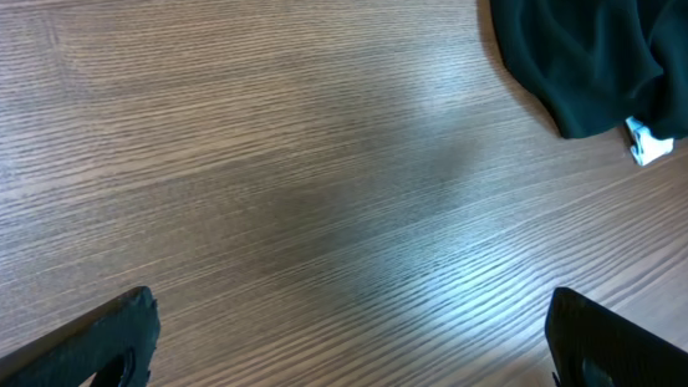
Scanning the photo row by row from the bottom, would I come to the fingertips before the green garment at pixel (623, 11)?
yes

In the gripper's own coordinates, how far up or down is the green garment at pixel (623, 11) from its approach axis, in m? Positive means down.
-0.041

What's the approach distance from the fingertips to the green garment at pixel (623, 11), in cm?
26.5

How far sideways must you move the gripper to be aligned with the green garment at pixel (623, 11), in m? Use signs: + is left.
-0.212

